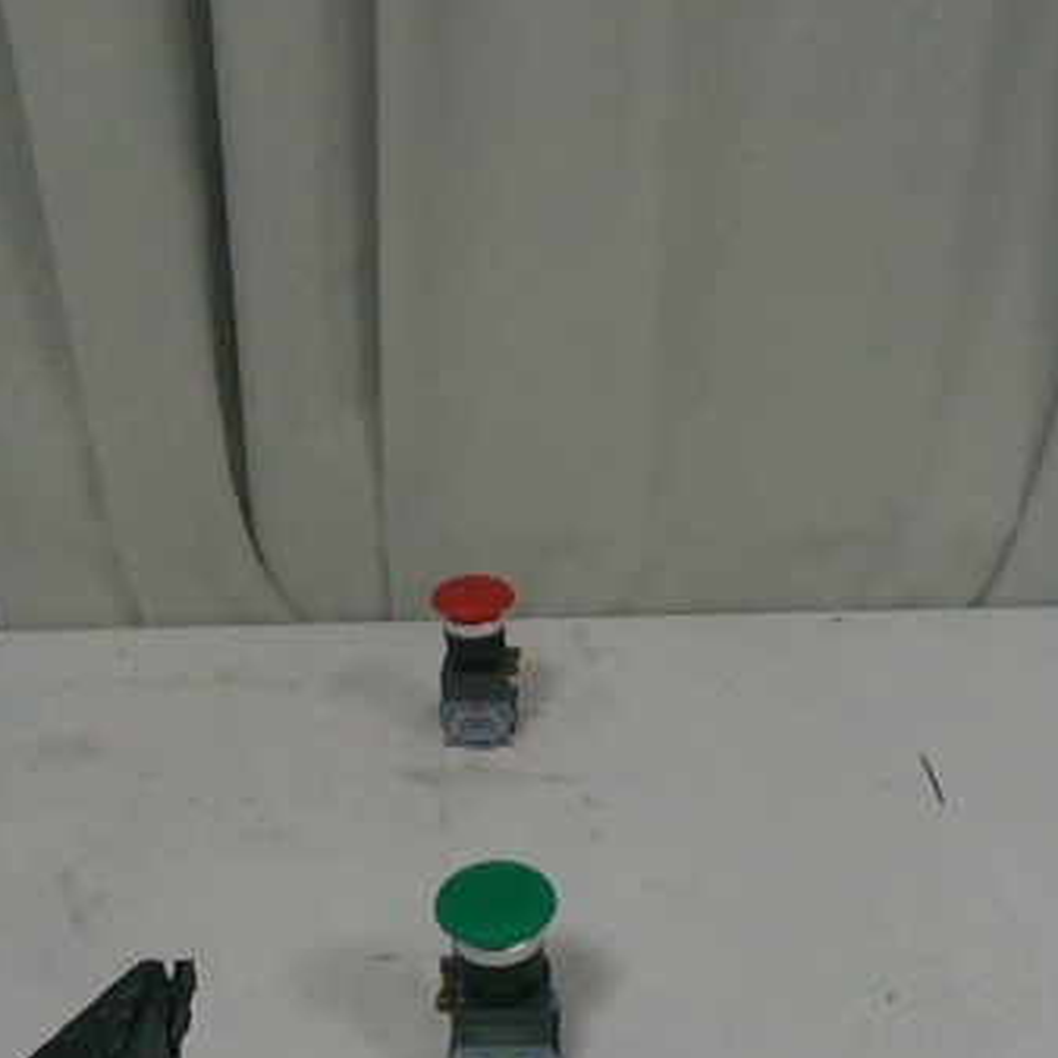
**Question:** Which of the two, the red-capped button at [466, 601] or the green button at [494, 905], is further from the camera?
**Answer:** the red-capped button

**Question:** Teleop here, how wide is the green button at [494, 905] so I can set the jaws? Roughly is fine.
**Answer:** about 4 centimeters

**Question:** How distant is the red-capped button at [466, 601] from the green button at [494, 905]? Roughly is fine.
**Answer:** about 21 centimeters

